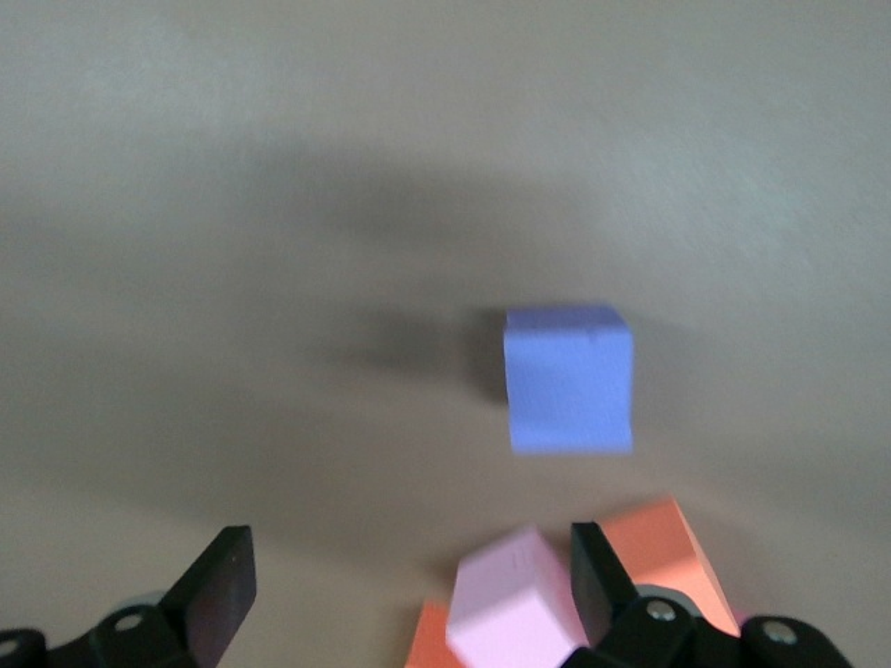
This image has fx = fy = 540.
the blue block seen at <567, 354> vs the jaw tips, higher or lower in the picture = higher
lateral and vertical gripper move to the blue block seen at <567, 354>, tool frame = right by 6.6 cm, then up by 4.2 cm
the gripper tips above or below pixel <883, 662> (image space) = above
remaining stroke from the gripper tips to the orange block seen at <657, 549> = 11.9 cm
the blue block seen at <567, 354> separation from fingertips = 11.7 cm
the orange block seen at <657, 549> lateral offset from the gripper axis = right by 12.6 cm
